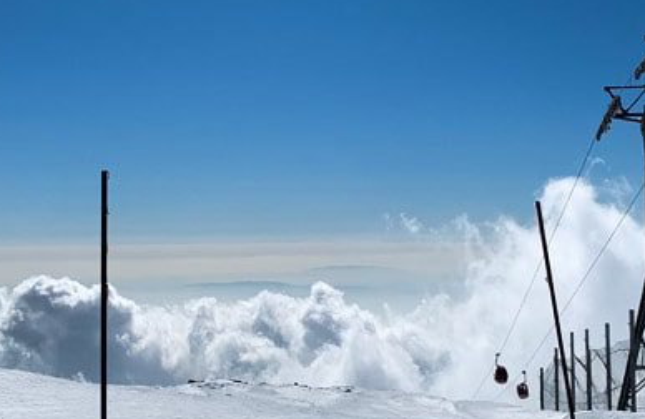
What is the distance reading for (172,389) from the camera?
122ft

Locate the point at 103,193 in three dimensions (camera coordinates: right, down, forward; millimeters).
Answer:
(-5447, -405, 21055)

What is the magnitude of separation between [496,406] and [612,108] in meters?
17.8

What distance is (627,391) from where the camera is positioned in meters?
43.6

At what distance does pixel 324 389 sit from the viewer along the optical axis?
42272 mm

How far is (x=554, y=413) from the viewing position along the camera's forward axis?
40.9 m

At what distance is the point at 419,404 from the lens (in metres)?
43.2

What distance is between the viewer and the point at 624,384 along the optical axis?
43.5m

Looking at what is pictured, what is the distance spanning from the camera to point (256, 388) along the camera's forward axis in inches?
1570

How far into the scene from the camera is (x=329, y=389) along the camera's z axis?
42551 millimetres

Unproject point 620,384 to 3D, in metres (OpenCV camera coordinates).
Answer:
(16.83, 9.86, 47.48)

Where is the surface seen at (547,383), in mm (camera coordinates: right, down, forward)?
(13663, 10501, 51129)

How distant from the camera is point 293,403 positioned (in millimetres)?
36641
